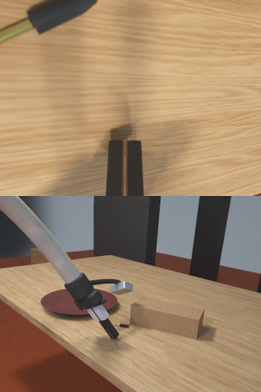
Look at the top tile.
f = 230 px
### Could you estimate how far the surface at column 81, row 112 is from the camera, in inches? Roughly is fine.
5

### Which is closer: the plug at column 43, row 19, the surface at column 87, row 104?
plug at column 43, row 19

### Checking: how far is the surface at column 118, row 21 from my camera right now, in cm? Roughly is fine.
11

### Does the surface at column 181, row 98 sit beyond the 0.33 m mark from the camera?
no

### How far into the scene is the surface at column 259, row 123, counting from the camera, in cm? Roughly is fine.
21

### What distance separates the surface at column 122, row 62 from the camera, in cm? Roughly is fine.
12

